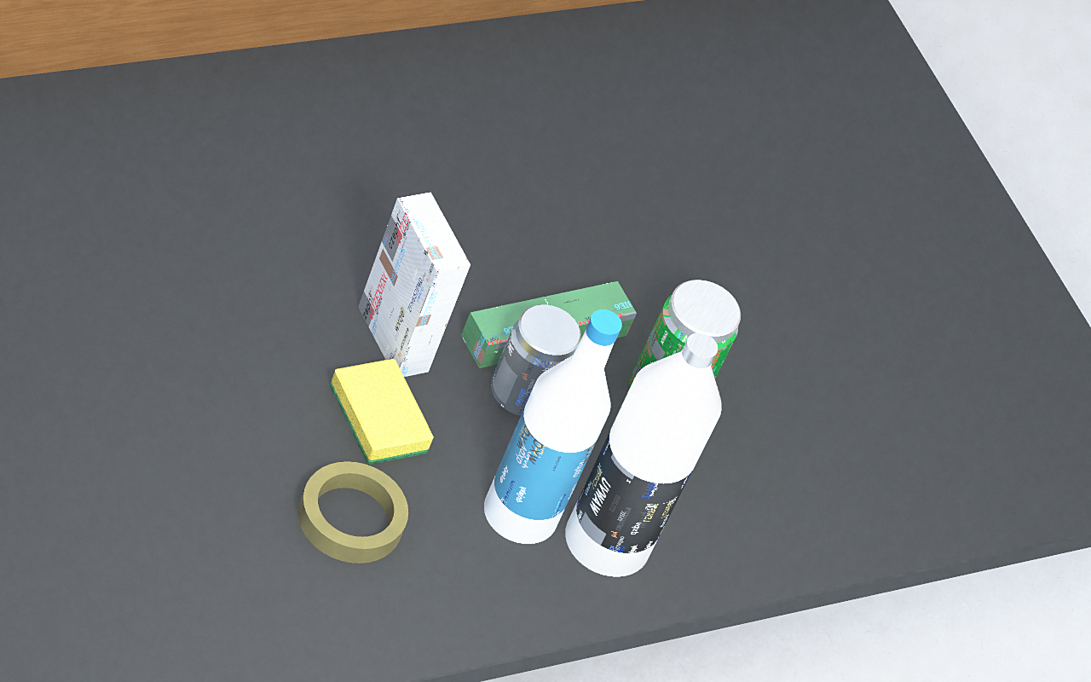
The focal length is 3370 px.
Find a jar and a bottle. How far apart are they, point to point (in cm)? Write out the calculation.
Jar: at (533, 353), depth: about 335.1 cm
Bottle: at (553, 438), depth: about 319.8 cm
Difference in the image plane: about 8.3 cm
Depth difference = 335.1 - 319.8 = 15.3 cm
Straight-line distance = sqrt(difference in the image plane^2 + depth difference^2) = sqrt(8.3^2 + 15.3^2) = 17.4 cm
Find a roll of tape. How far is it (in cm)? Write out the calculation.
Position in the image: (343, 541)
Edges: (302, 493), (402, 531)
Size in pixels = sqrt((402 - 302)^2 + (531 - 493)^2) = 107 px
Real size: about 10.3 cm
Depth = focal length * real size / size in pixels = 3370 * 10.3 / 107 = 324.4 cm
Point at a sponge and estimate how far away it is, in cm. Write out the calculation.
Position in the image: (381, 411)
Edges: (350, 426), (413, 396)
Size in pixels = sqrt((413 - 350)^2 + (426 - 396)^2) = 70 px
Real size: about 7.2 cm
Depth = focal length * real size / size in pixels = 3370 * 7.2 / 70 = 346.6 cm
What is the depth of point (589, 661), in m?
4.150
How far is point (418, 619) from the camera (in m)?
3.227
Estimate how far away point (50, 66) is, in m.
3.541
